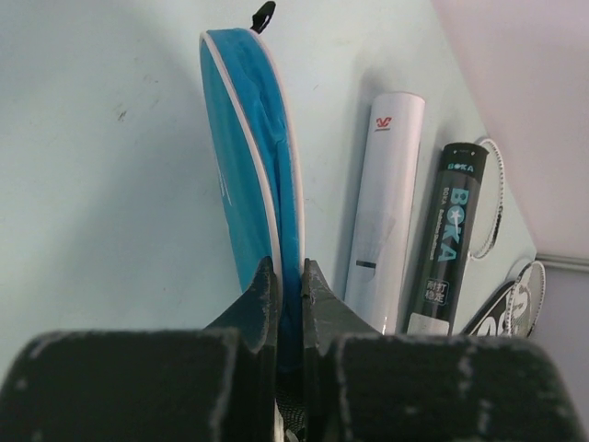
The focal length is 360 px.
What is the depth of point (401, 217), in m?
0.424
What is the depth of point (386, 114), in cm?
42.7
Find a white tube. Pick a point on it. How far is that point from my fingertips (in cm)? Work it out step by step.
Where the fingertips would meet: pixel (293, 266), depth ≈ 14.9 cm
White tube: pixel (383, 215), depth ≈ 42.1 cm
Ahead = object depth − fingertip depth = 42.1 − 14.9 = 27.2 cm
Right of the fingertips ≈ 10.2 cm
Down from the fingertips ≈ -2.7 cm
Straight-line distance = √(ahead² + right² + down²) = √(27.2² + 10.2² + (-2.7)²) = 29.2 cm
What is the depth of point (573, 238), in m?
0.844
